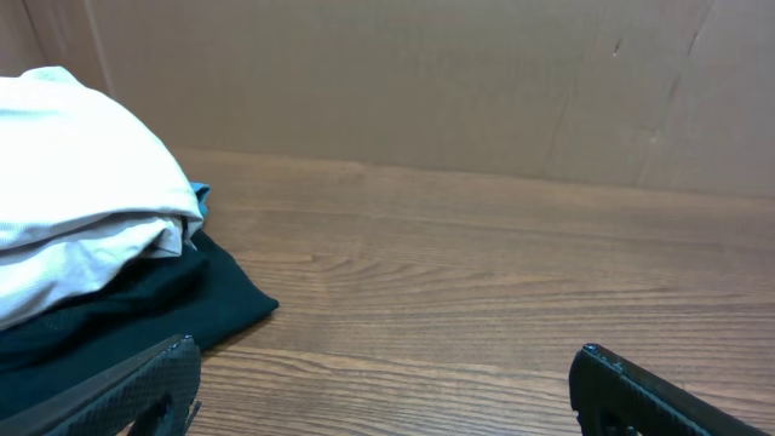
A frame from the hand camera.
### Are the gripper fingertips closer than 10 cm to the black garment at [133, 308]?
nope

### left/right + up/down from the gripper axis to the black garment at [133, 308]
left by 16.6 cm and down by 9.2 cm

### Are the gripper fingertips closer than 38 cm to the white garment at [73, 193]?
yep

